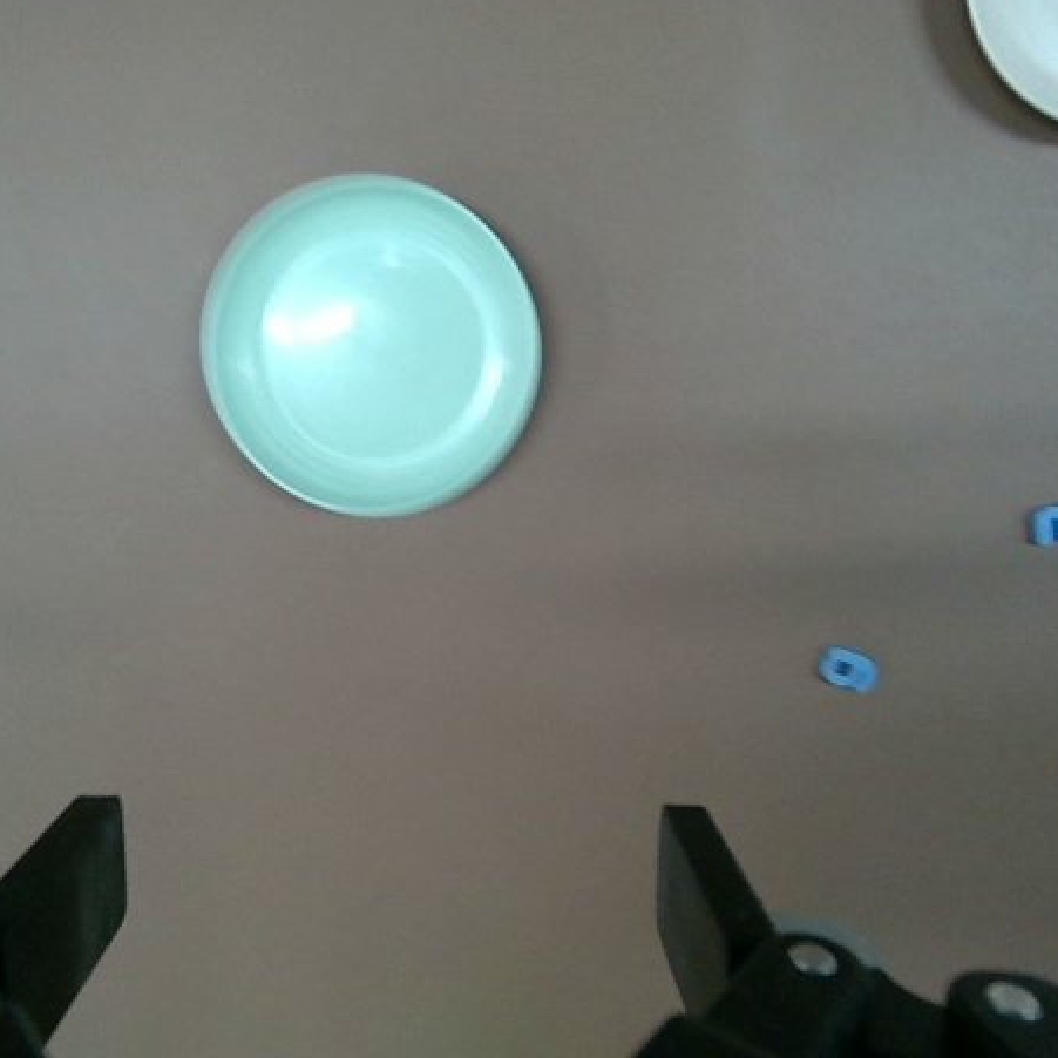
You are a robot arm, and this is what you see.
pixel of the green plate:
column 369, row 343
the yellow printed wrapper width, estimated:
No yellow printed wrapper visible.
